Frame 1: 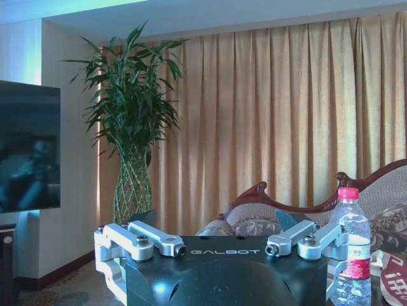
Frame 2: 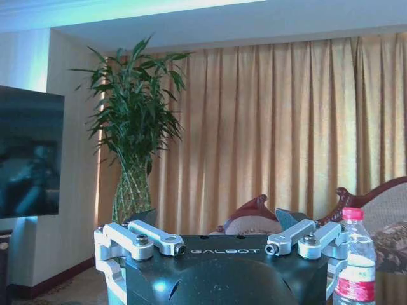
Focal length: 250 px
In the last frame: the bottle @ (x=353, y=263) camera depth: 0.41m
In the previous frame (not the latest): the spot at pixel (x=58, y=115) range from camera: 1.98m
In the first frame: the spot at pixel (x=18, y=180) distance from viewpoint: 1.79m
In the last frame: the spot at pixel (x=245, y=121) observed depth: 2.52m
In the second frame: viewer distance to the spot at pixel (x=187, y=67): 2.70m
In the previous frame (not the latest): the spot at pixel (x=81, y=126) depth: 2.56m
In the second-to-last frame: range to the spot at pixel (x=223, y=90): 2.55m
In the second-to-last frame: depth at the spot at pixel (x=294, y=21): 2.30m
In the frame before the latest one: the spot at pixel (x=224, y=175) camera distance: 2.54m
